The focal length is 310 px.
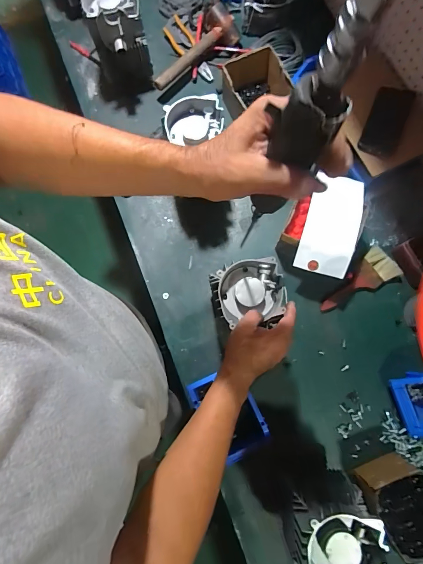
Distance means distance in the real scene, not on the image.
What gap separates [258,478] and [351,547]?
0.799ft

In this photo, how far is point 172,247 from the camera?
75.9 cm

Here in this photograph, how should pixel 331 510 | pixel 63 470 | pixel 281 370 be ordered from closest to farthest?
pixel 63 470, pixel 331 510, pixel 281 370

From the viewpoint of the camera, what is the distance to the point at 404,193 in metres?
0.749

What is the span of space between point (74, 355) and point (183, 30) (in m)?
0.973

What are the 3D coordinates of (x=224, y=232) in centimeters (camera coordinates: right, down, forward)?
(3.1, -12.1, 75.3)

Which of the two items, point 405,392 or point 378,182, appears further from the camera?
point 378,182

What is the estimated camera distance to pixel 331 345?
0.709 meters

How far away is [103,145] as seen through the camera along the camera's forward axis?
296 mm

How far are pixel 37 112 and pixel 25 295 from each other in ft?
0.637

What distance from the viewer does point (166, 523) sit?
314mm

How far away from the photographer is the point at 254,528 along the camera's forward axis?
634mm

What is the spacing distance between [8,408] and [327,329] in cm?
65.3

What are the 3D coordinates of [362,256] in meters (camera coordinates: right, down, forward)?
(0.362, -0.062, 0.743)

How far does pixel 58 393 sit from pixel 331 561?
1.688ft

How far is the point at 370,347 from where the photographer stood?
695mm

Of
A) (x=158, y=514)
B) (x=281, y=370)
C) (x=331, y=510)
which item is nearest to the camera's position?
(x=158, y=514)

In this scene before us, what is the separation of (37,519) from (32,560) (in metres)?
0.017

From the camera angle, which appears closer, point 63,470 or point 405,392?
point 63,470

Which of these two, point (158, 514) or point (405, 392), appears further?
point (405, 392)

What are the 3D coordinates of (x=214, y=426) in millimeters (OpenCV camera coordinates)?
(4, 187, 401)

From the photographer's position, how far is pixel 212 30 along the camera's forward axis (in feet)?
2.672

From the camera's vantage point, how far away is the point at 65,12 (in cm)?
89.9
